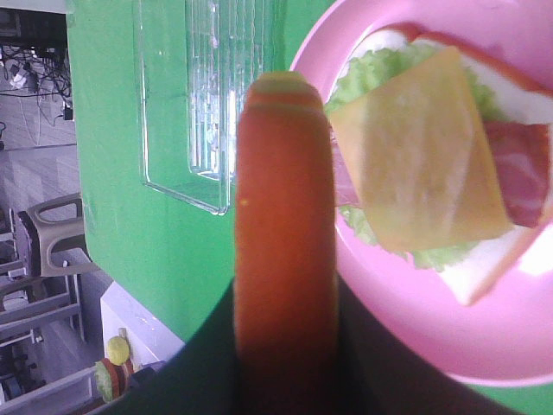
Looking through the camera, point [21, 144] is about 137 inches away.
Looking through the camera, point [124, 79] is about 20 inches away.
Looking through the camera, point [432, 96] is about 8 inches away.
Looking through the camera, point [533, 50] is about 8 inches away.
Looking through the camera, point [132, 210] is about 22 inches away.
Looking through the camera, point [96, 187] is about 25 inches away.
